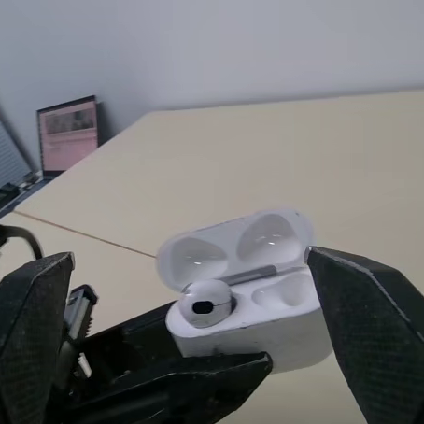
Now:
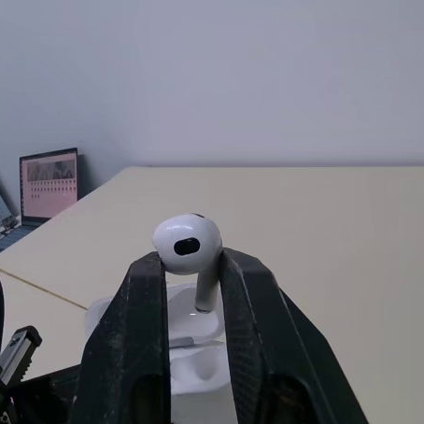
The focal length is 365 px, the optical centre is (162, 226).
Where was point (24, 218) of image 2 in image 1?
[45, 172]
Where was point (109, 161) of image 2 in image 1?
[129, 107]
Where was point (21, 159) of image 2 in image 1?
[39, 112]
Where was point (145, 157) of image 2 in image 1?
[166, 100]
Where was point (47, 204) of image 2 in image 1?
[67, 156]
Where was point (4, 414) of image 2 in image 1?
moved
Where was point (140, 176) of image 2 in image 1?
[162, 120]
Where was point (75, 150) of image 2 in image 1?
[93, 98]
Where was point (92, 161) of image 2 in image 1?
[111, 108]
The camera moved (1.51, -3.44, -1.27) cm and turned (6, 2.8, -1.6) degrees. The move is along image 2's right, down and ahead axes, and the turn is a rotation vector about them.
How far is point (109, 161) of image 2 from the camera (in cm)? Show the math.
Match in image 1: (129, 107)
Lens distortion: small
Corrected for the turn = (129, 107) rotated by (-6, -2.8, 1.6) degrees = (115, 146)
Shift in y = 146 - 161 = -15 px
Pixels from centre = 146 - 226 = -80 px
Depth = (focal length * move down - pixels from centre * move ahead) / shift = (365 * (-3.44) - (-80) * (-1.27)) / (-15) = (-1255.6 - 101.6) / (-15) = -1357.2 / (-15) = 90.5 cm
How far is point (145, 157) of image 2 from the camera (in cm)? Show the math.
Match in image 1: (166, 100)
Lens distortion: small
Corrected for the turn = (166, 100) rotated by (-6, -2.8, 1.6) degrees = (151, 141)
Shift in y = 141 - 157 = -16 px
Pixels from centre = 141 - 226 = -85 px
Depth = (focal length * move down - pixels from centre * move ahead) / shift = (365 * (-3.44) - (-85) * (-1.27)) / (-16) = (-1255.6 - 107.95) / (-16) = -1363.55 / (-16) = 85.2 cm
